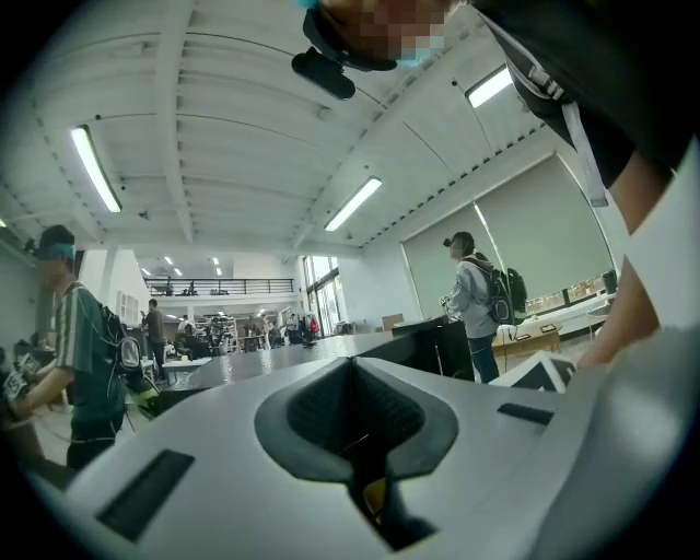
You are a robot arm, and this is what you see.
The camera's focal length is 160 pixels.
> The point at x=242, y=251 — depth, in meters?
3.01 meters.
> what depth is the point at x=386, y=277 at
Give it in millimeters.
4231 millimeters.
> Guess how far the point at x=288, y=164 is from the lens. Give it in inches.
72 inches.
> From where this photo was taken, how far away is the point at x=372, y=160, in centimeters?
202 centimeters.
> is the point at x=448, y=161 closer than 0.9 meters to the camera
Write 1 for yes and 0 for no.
0
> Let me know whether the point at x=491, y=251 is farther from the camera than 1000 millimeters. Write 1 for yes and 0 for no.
1
